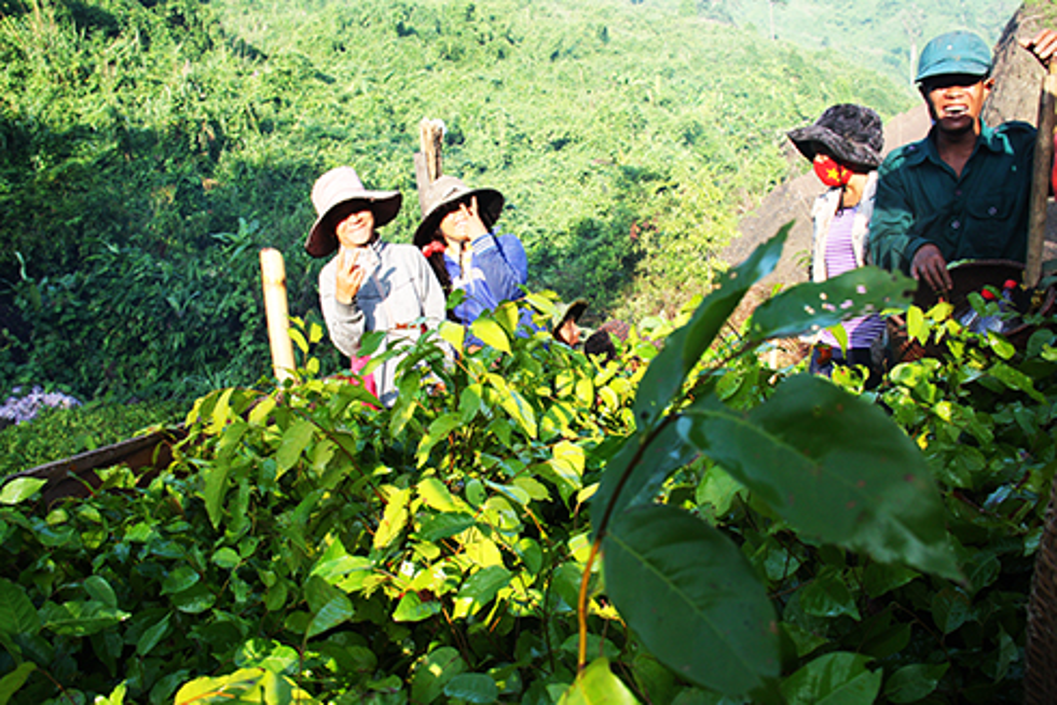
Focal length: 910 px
(1) Answer this for the image: the spot at column 667, row 600 closer to the camera than the tan sun hat seen at column 341, row 195? Return JSON.
Solution: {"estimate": true}
(2) What's the distance to the wooden stake seen at column 277, row 313 from the camera position, in m? Return JSON.
Solution: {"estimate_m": 2.80}
(3) How far from the camera would you say the green military cap is, in m? Return JSON.
Solution: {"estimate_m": 2.61}
